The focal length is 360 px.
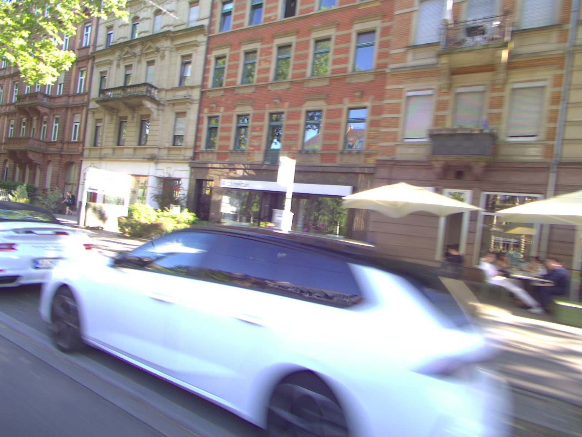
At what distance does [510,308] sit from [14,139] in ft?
123

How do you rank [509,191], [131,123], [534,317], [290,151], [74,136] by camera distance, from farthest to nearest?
[74,136] > [131,123] > [290,151] > [509,191] > [534,317]

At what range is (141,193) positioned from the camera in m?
25.4

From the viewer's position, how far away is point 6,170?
35.4 meters

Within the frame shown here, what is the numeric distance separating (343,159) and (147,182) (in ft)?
44.5

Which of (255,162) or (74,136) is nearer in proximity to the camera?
(255,162)

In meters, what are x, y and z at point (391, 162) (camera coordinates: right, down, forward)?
(4.28, -2.28, 15.40)

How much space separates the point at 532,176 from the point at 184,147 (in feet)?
59.0

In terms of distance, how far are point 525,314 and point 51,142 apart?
114ft

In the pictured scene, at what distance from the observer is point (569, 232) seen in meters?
12.3

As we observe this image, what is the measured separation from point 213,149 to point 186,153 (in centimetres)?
192

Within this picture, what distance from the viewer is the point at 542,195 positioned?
12809 millimetres

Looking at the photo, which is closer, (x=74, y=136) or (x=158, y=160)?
(x=158, y=160)

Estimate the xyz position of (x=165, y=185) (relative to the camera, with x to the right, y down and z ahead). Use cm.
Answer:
(-852, -216, 2428)

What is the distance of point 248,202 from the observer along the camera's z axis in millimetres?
23215

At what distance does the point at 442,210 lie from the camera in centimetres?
1292

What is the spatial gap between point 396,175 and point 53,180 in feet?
92.5

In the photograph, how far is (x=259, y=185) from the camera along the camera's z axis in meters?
18.6

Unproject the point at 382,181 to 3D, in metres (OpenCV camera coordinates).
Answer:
(3.98, -1.57, 15.77)

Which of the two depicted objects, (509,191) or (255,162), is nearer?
(509,191)

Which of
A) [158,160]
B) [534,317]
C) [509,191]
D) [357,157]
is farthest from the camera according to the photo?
[158,160]

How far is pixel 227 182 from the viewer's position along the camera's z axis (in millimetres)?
19717

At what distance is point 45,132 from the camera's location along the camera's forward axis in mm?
30975
